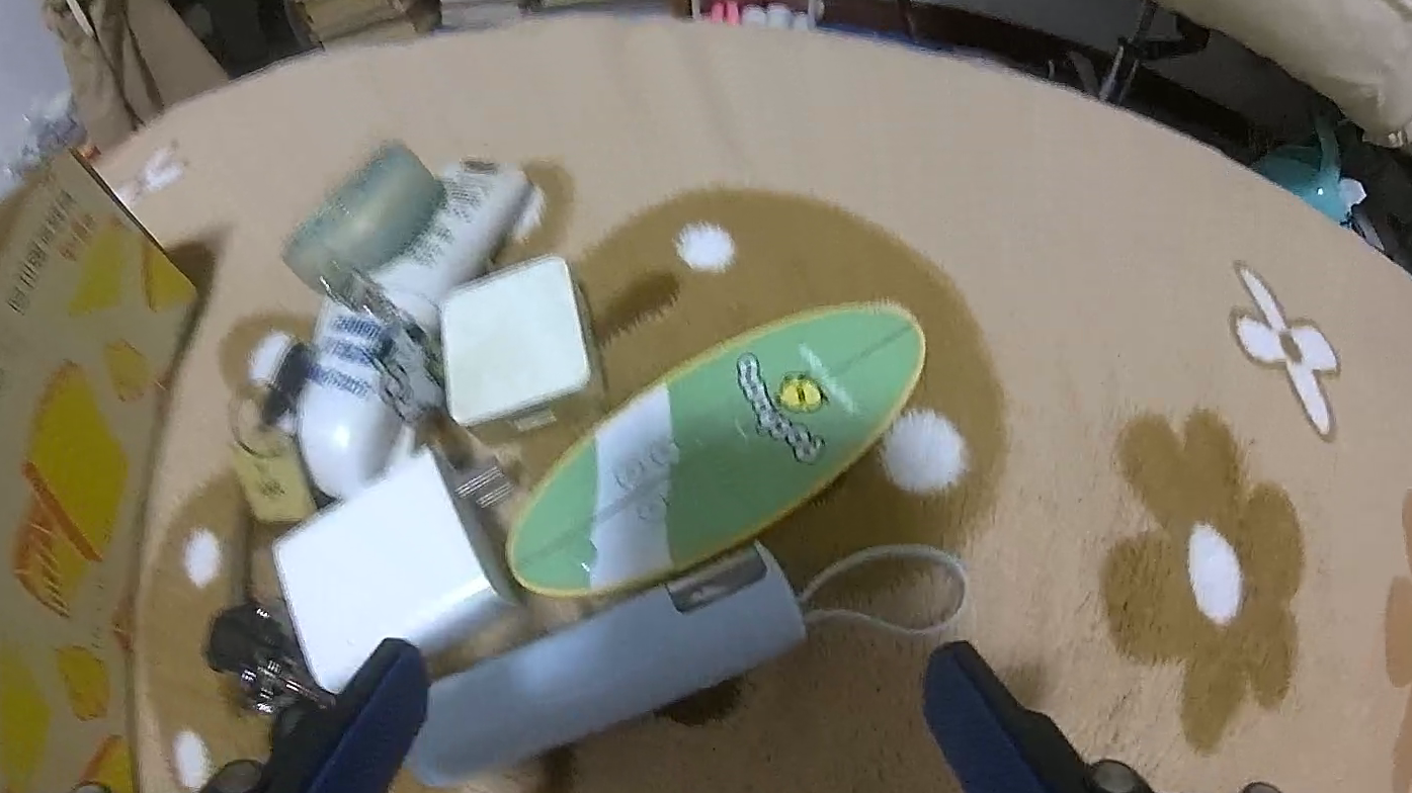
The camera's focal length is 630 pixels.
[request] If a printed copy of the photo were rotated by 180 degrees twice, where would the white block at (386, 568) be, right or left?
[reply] Left
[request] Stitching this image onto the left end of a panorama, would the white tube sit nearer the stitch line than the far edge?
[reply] No
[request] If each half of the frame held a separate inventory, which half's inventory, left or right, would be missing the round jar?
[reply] Right
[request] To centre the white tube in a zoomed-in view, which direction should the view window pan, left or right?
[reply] Left
